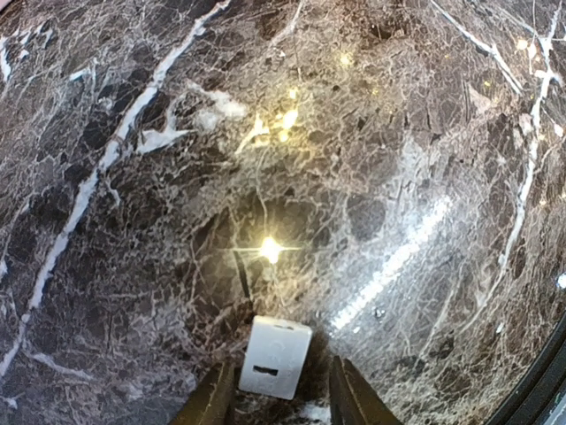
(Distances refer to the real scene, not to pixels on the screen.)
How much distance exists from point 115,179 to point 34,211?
0.043 m

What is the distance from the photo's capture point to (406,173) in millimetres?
110

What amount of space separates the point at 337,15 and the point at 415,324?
135 millimetres

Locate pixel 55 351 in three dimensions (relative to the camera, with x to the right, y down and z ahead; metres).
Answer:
(-0.094, 0.058, 0.096)

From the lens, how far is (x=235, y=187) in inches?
4.17

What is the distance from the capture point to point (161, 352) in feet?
0.327

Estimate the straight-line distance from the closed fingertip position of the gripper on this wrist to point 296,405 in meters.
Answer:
0.022

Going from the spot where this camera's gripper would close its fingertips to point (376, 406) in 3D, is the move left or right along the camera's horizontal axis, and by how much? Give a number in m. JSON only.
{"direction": "right", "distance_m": 0.023}

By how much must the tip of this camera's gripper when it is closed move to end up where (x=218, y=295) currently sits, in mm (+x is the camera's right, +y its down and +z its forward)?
(-22, -26, 10)

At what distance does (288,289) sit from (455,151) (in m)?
0.089

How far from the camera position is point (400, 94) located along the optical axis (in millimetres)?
112

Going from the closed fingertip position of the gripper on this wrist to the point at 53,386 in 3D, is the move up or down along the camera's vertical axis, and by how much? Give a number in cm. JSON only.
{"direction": "down", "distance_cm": 2.3}

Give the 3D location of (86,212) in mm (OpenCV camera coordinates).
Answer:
(-73, -1, 102)

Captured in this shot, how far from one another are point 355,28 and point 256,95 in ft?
0.185

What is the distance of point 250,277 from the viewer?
0.340 feet

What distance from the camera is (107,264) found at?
0.101 meters

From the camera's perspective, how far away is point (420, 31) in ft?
0.381

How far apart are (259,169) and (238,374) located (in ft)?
0.248

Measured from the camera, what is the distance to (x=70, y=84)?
105mm

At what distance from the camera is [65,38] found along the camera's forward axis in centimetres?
10.7

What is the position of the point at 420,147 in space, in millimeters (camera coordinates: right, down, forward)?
(58, -27, 111)

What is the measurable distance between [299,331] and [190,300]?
4.0 centimetres
